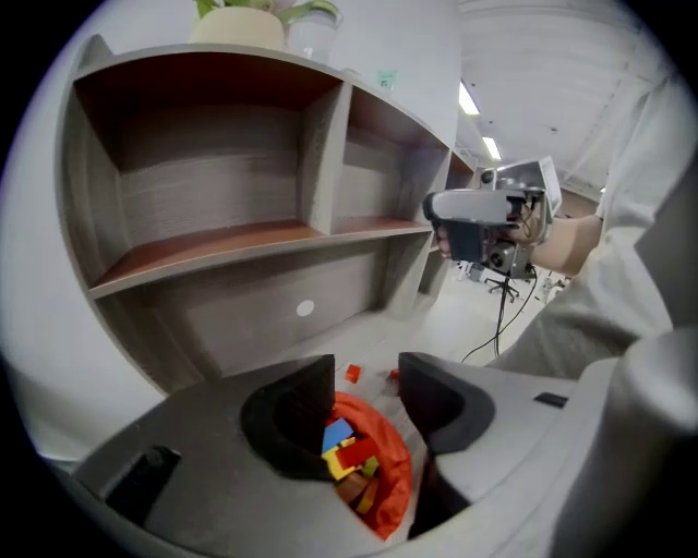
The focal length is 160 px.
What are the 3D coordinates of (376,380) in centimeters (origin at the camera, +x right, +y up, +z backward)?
(5.0, -26.5, -36.9)

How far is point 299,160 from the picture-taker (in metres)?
0.240

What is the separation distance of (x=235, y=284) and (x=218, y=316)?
0.079 meters

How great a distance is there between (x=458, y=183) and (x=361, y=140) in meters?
0.422

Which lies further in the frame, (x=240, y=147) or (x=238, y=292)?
(x=238, y=292)

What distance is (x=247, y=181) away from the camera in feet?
0.698

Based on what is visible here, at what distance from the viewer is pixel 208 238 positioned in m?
0.172

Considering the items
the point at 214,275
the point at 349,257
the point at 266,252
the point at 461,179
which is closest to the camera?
the point at 266,252

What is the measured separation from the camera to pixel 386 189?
0.411 meters

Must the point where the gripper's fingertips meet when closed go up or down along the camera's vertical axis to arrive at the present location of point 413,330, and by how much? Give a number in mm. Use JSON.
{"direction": "down", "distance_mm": 137}

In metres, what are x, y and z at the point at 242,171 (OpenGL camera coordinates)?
(-0.179, 0.163, -0.202)

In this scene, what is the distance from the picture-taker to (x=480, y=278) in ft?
8.598

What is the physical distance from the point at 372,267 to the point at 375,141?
1.154 feet

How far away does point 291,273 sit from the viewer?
34.4 centimetres

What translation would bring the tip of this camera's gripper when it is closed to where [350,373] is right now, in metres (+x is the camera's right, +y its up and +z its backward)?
(-0.022, -0.179, -0.245)

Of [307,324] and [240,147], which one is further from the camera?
[307,324]

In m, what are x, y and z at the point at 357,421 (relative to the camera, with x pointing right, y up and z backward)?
(0.001, -0.162, -0.146)

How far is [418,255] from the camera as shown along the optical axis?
1.503 feet

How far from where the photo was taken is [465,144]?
2671 mm

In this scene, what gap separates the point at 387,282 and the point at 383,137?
0.439 meters

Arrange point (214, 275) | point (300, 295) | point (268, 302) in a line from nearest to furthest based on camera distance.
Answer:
point (214, 275), point (268, 302), point (300, 295)

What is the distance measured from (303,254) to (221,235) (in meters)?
0.175

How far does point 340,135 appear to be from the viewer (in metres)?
0.163

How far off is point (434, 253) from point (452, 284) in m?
2.052

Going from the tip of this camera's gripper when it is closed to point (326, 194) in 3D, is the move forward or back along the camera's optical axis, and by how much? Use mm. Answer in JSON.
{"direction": "forward", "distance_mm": 96}

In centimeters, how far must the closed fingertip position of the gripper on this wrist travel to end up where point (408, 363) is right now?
3.5

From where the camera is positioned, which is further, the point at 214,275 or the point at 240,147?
the point at 214,275
